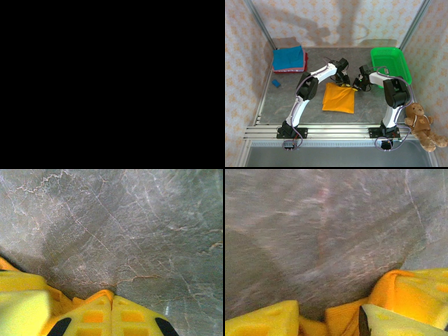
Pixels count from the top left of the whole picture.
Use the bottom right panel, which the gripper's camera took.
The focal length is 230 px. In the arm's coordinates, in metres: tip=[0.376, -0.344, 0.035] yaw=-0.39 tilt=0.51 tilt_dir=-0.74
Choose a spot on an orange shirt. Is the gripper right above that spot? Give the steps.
Orange shirt: pixel (334, 325)
Going straight down, the gripper lands at: (312, 289)
Gap right in the picture: about 0.008 m
Gap up in the picture: about -0.024 m
Picture right, in the arm's axes = (cos(yaw), sin(yaw)) = (cos(-0.39), sin(-0.39)) = (0.925, -0.380)
Picture up, in the arm's axes = (-sin(yaw), cos(yaw)) = (0.380, 0.925)
Move = gap right * picture right + gap up * picture up = 0.008 * (0.925, -0.380) + (-0.024) * (0.380, 0.925) = (-0.002, -0.025) m
New position = tip + move = (0.376, -0.344) + (-0.002, -0.025) = (0.374, -0.369) m
Length of the move = sqrt((-0.002)^2 + (-0.025)^2) = 0.025 m
Lined up (within 0.02 m)? 0.025 >= 0.02, so no
